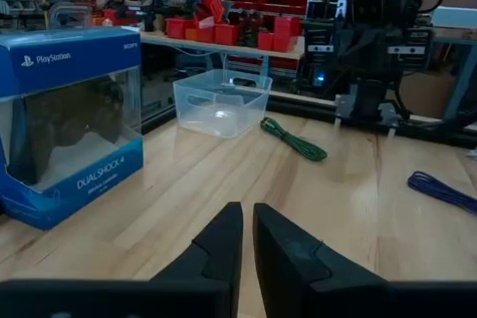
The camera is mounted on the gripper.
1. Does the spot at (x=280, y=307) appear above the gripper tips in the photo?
no
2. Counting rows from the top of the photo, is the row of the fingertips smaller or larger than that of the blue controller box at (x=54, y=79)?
larger
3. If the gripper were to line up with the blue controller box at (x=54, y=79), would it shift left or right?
left
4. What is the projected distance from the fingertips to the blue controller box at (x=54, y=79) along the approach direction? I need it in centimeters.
20.5 cm
